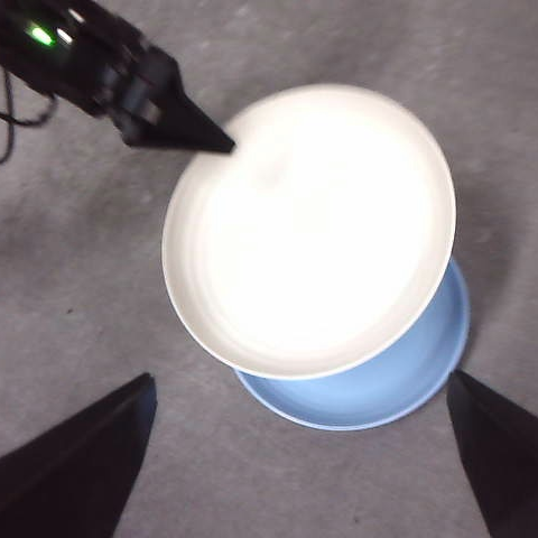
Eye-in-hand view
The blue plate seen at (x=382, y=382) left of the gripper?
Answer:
No.
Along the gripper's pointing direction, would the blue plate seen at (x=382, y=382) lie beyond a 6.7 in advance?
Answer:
Yes.
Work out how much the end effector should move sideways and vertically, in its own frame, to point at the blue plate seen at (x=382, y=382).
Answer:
Right: 2.5 in and down: 6.1 in.
